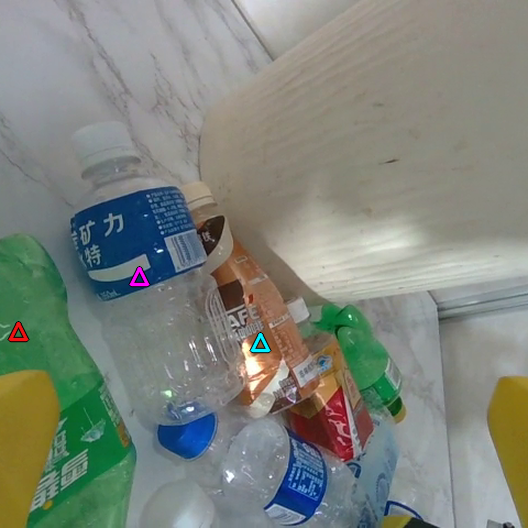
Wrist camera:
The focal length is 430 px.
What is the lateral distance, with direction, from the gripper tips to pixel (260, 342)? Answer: left: 0.3 in
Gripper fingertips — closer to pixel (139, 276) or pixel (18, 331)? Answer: pixel (18, 331)
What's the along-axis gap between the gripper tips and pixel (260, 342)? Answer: 5.8 in
